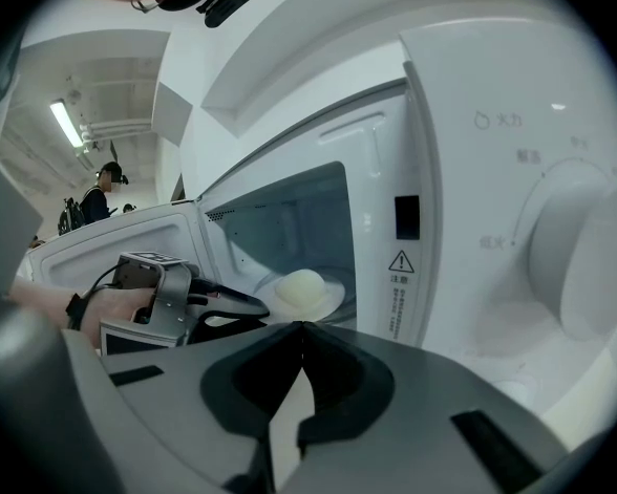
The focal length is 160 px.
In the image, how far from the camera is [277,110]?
42.2cm

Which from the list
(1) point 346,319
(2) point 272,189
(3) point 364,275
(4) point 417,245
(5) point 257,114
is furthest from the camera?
(5) point 257,114

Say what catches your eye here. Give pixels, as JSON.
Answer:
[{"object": "control dial", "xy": [576, 220]}]

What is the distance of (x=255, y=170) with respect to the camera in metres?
0.13

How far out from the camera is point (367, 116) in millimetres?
65

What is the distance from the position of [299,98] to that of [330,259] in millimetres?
483

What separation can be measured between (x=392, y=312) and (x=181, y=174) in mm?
1539

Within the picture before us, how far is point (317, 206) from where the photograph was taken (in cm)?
40.8

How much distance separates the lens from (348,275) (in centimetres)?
29.0

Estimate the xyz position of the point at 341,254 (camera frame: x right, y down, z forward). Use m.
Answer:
(0.082, 0.018, 0.388)

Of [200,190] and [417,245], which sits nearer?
[417,245]

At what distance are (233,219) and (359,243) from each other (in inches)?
11.48

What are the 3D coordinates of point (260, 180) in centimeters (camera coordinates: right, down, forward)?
(-4.2, -5.9, 13.1)

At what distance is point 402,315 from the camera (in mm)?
85

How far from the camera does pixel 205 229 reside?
0.26 meters

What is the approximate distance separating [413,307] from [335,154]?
100mm

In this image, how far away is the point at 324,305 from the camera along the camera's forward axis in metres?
0.22

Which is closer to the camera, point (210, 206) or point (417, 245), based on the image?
point (417, 245)
